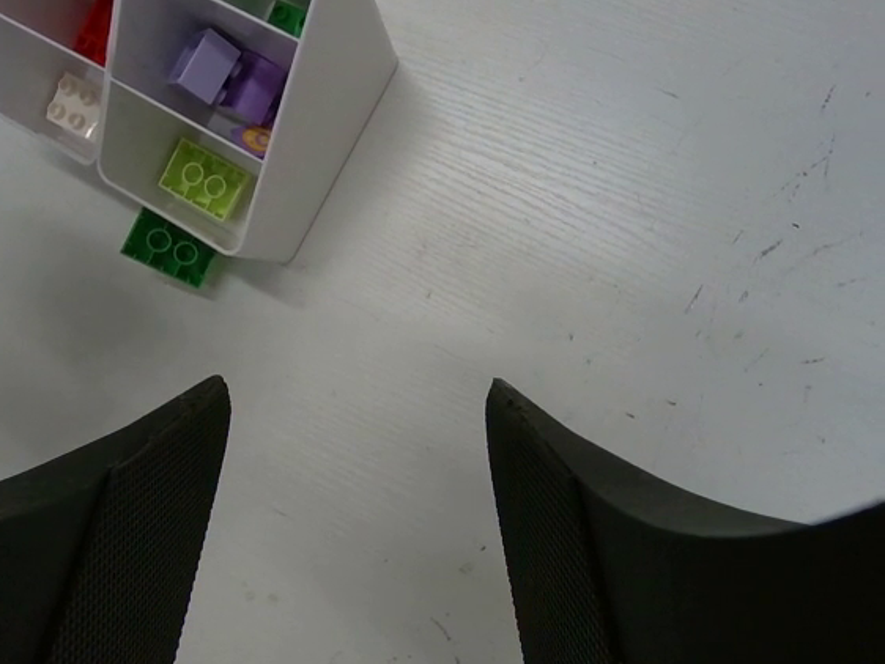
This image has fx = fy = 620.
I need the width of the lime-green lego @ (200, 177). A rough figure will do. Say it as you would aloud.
three centimetres

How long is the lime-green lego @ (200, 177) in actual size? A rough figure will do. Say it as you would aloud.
five centimetres

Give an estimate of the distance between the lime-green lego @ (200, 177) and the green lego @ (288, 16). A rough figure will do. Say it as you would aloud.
eleven centimetres

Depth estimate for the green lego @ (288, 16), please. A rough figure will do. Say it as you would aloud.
thirty-six centimetres

